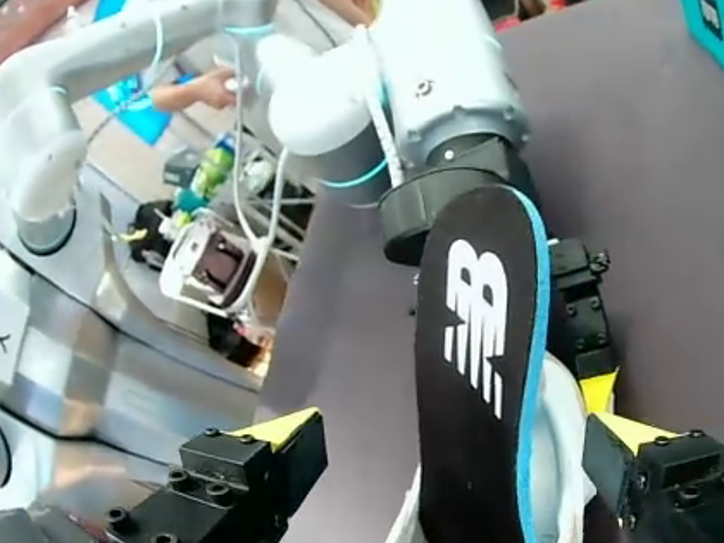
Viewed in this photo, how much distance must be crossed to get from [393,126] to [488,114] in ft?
0.269

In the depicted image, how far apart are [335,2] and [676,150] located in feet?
3.031

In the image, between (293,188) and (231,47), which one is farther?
(293,188)

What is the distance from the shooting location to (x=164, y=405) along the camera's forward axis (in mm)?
608

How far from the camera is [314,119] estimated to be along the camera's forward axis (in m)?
0.277

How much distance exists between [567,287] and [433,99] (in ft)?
0.471

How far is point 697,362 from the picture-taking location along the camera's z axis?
0.147 m

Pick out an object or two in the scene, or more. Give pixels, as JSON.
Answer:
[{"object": "insole", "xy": [481, 361]}]

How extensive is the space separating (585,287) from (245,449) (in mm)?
176

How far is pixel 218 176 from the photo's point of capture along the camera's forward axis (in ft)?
6.096

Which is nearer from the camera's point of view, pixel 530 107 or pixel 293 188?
pixel 530 107

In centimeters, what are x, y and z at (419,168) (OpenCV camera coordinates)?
(3.9, -7.4, 25.0)

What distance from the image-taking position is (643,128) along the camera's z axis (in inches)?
9.91

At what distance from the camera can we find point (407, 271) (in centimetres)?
38.8

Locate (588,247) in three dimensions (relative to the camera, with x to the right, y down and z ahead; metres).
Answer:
(0.177, -0.021, 0.247)

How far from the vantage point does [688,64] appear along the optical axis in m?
0.235

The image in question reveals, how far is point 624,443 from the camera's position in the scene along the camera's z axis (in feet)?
0.216
